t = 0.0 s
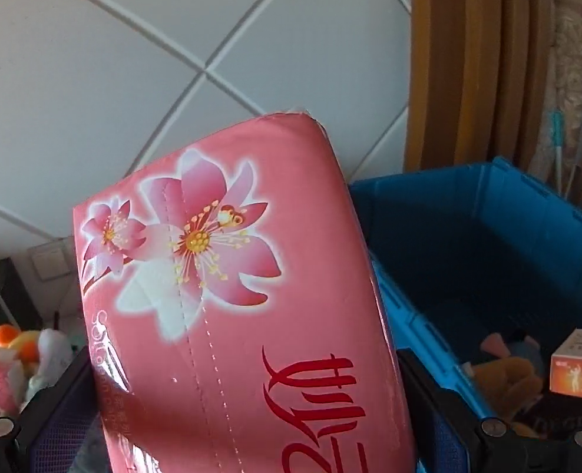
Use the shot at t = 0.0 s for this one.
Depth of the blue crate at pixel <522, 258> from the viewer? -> 54.9 cm
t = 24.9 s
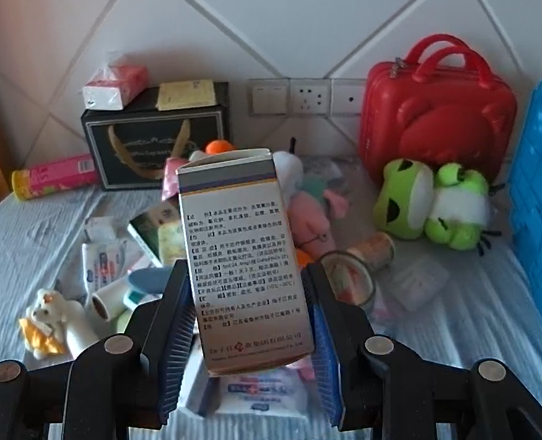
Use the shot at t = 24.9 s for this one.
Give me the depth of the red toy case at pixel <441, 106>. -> 59.7 cm
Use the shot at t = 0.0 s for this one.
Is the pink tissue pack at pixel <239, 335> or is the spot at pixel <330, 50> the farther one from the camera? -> the spot at pixel <330, 50>
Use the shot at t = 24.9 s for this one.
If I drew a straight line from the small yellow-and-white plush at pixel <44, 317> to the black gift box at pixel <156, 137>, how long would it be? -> 37.9 cm
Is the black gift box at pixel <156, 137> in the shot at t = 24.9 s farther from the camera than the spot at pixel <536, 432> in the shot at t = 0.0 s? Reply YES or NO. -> YES
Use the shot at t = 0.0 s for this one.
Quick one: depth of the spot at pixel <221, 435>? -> 7.7 cm
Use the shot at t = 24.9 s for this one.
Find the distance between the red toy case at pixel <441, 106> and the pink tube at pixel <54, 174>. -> 77.5 cm
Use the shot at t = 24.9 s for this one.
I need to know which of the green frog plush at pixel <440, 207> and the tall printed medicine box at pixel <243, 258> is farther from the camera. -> the green frog plush
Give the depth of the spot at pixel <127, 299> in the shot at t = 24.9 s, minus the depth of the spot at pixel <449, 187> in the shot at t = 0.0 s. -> -9.8 cm
